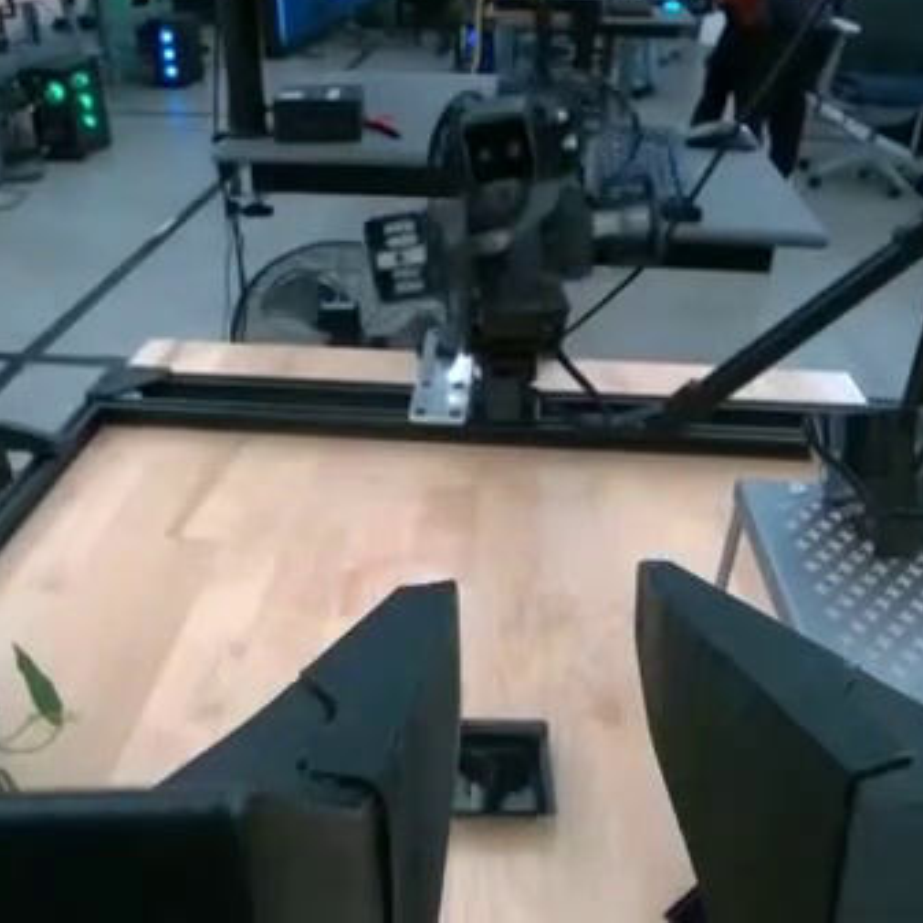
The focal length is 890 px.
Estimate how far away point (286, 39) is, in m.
1.131
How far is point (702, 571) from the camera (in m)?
0.653
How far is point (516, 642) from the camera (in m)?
0.588
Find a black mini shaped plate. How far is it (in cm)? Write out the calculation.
Pixel: (499, 770)
Edges: (503, 721), (503, 817)
Apparent span = 817 - 721 = 96 px
True span ≈ 5.5 cm
Depth = focal length · true span / apparent span = 890 · 5.5 / 96 = 51.0 cm
